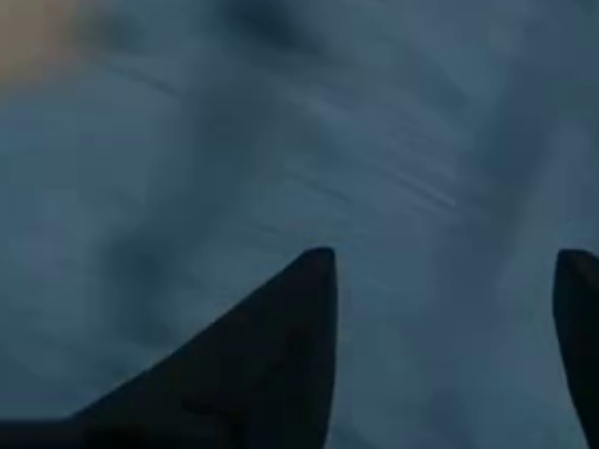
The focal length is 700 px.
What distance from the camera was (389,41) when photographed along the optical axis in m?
0.155

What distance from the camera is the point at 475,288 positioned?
16.3 cm

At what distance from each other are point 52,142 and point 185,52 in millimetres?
36

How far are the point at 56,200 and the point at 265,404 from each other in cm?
10.5

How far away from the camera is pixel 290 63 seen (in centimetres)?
15.6

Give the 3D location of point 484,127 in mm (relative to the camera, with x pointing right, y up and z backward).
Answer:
(43, 22, -156)

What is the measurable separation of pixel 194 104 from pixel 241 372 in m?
0.101

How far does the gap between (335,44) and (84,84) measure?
57 mm

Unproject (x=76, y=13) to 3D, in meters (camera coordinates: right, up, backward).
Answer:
(-0.049, 0.047, -0.158)

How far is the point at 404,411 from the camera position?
0.551ft

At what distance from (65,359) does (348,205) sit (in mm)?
70

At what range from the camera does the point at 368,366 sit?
0.167 meters

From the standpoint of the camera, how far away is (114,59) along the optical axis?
6.26 inches

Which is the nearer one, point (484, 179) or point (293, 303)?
point (293, 303)

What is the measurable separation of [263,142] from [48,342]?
0.063 meters

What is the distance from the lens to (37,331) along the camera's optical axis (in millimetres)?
159

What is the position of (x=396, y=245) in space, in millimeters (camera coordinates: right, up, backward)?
(23, -5, -162)

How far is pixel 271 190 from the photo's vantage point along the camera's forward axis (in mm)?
161

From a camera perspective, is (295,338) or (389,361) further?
(389,361)

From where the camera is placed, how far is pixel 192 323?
167 mm

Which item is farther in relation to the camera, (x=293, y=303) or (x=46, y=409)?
(x=46, y=409)
